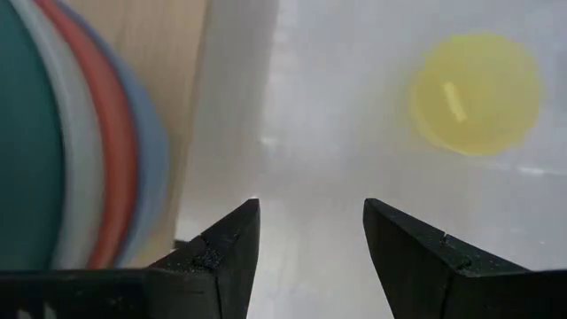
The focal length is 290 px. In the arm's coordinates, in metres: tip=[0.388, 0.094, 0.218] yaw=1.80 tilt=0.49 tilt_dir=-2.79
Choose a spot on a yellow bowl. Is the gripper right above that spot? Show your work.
Yellow bowl: at (479, 93)
Where the gripper would land: (307, 205)
Error right in the image ≈ 0.193 m
Error up in the image ≈ 0.123 m
Image right, in the arm's axes = (cos(yaw), sin(yaw)) = (cos(1.80), sin(1.80)) = (-0.227, 0.974)
Image up, in the arm's axes = (-sin(yaw), cos(yaw)) = (-0.974, -0.227)
Move = error right × image right + error up × image up = 0.193 × (-0.227, 0.974) + 0.123 × (-0.974, -0.227) = (-0.164, 0.160) m
New position = tip + move = (0.388, 0.094) + (-0.164, 0.160) = (0.224, 0.254) m
Distance to move = √((-0.164)² + 0.160²) = 0.229 m
Lined up (within 0.02 m)? 0.229 ≥ 0.02, so no
